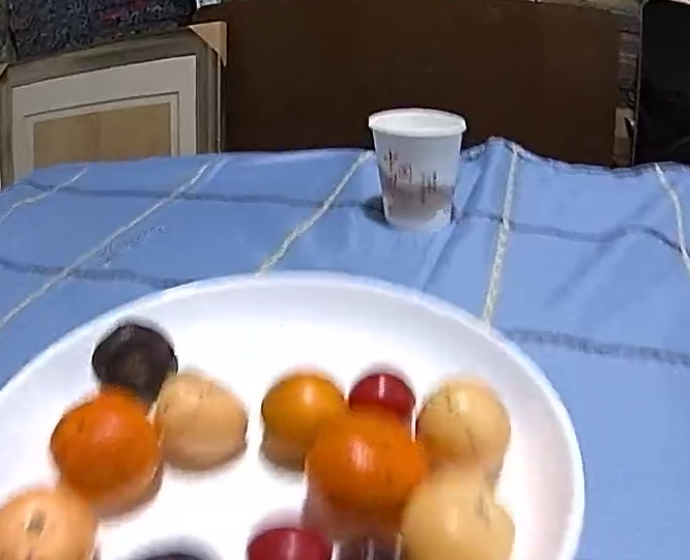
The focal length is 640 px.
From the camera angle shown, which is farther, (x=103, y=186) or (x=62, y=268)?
(x=103, y=186)

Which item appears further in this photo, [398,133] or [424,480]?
[398,133]

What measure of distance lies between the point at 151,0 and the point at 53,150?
0.44 m

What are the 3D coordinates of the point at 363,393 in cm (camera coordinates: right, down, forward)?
(0.8, 4.8, 26.7)

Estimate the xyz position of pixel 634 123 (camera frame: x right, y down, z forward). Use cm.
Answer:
(58.3, -34.2, 118.3)

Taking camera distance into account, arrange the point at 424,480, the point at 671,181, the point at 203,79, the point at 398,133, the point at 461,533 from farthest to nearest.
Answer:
the point at 203,79
the point at 671,181
the point at 398,133
the point at 424,480
the point at 461,533

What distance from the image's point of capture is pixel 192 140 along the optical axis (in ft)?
4.49

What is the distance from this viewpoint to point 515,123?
1.27 metres

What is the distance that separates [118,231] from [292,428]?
0.35 meters

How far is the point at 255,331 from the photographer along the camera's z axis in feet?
1.11

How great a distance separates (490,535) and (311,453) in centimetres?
7.5

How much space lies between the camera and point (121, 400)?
0.24 meters

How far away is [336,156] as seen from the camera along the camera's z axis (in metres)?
0.66

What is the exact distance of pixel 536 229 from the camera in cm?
50.3

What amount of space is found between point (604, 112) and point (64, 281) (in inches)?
44.35

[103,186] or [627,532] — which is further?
[103,186]

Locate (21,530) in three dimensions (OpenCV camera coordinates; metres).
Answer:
(-0.115, 0.085, 0.193)

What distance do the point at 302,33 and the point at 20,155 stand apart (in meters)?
0.76

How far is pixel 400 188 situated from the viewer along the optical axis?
0.49 metres

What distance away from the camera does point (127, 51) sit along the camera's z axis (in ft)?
4.50

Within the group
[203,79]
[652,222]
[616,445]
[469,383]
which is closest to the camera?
[469,383]

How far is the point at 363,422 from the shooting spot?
231mm

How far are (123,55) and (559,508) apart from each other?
1.44 meters
